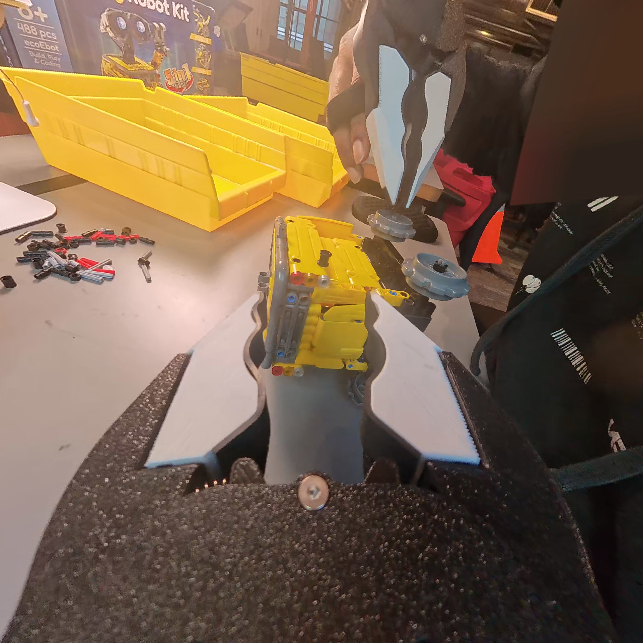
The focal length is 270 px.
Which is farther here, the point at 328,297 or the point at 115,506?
the point at 328,297

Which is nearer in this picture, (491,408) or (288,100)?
(491,408)

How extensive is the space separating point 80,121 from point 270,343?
15.19 inches

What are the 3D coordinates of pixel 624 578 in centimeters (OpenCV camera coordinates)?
(16.5, 14.1, 14.7)

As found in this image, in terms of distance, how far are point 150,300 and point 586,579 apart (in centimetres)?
30.4

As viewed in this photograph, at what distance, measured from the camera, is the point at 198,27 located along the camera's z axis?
0.508 m

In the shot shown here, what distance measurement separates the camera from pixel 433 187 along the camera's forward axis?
0.635m

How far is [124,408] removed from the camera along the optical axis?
0.606 feet

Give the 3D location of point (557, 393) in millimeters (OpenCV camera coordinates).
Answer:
(189, 58, 216)

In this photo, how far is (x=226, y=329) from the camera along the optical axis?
105mm

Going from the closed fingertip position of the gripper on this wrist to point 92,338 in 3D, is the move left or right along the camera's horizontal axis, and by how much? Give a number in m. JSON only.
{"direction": "left", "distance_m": 0.183}

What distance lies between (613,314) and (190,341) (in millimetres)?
326

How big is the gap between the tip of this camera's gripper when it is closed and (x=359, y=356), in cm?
6.7

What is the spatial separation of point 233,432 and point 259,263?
11.97 inches

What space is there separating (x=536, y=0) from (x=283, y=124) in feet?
20.066

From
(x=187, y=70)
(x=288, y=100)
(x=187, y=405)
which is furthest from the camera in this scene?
(x=288, y=100)

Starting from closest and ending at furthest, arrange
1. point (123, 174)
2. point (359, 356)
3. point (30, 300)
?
point (359, 356) < point (30, 300) < point (123, 174)

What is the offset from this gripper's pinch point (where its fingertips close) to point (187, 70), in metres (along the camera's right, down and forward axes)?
(-0.266, -0.482, 0.380)

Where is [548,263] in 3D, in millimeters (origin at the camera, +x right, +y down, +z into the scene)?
(214, -55, 254)

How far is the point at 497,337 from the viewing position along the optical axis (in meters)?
0.306

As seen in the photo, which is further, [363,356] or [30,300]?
[30,300]

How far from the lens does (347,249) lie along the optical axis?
0.210 metres

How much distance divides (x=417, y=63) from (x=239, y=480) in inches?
11.32

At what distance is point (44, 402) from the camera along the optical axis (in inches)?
6.88

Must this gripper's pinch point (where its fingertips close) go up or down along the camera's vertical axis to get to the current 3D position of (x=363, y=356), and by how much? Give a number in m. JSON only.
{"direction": "down", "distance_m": 0.040}

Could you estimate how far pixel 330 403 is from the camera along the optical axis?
228 millimetres

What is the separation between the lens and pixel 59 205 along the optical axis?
0.326 meters
